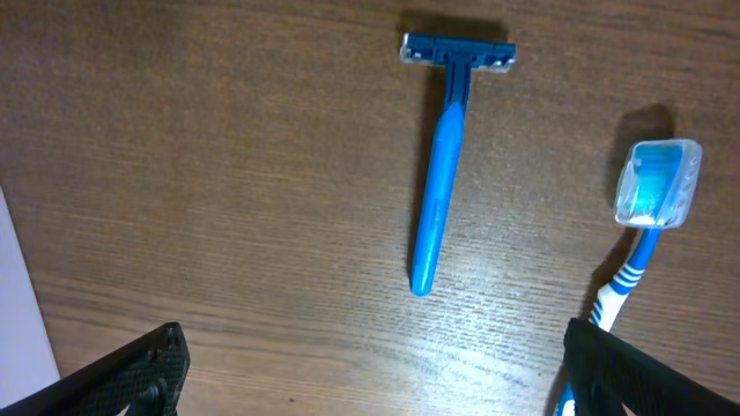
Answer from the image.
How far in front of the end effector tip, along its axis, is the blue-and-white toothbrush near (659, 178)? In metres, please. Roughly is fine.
About 0.07 m.
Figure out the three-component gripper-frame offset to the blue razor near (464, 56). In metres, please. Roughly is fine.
0.04 m right, 0.06 m up and 0.08 m forward.
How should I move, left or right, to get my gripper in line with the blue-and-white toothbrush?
Right.
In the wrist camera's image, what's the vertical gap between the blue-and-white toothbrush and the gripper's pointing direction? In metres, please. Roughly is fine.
0.02 m up.
